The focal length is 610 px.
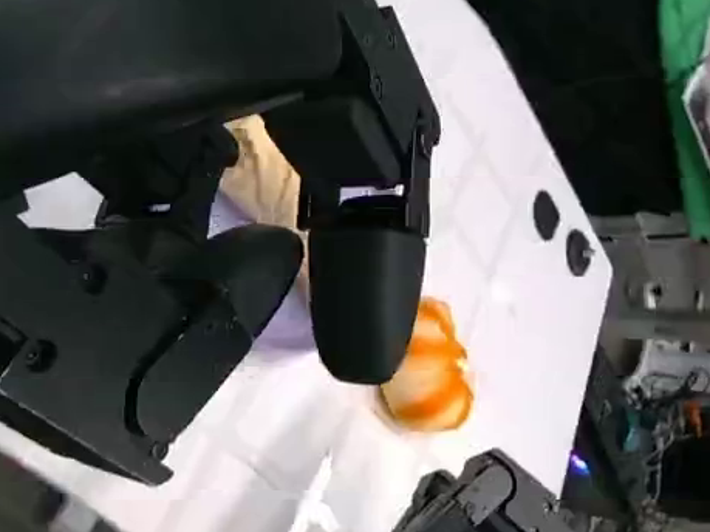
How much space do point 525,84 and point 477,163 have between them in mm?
427

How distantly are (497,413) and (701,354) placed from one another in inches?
88.65

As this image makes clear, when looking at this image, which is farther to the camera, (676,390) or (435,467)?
(676,390)

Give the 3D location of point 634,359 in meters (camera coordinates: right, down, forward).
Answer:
(1.132, 0.378, 2.486)

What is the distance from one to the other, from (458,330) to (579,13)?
537 mm

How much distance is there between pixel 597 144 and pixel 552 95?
113 mm

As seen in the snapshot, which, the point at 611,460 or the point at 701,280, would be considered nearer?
the point at 611,460

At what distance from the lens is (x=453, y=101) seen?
1.865ft

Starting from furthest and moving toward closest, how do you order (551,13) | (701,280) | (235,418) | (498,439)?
(701,280) → (551,13) → (498,439) → (235,418)

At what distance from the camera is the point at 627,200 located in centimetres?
102.8

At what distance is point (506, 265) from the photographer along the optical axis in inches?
24.63

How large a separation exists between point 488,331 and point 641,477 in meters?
1.035

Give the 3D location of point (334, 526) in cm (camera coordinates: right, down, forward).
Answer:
(-1.4, 18.4, 43.9)

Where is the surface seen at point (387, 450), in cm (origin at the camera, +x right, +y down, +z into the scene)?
(2.5, 14.3, 48.2)

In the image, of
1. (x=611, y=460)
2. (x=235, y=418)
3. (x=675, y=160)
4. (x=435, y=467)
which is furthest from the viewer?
(x=611, y=460)

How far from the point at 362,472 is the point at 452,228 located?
0.746 ft

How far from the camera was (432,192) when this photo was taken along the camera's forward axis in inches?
21.16

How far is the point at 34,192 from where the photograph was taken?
296mm

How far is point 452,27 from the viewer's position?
0.572 metres

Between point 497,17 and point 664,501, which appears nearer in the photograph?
point 497,17

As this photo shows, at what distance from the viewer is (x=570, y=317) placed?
72.6cm

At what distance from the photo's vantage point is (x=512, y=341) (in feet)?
2.057

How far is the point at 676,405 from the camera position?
240.4 centimetres
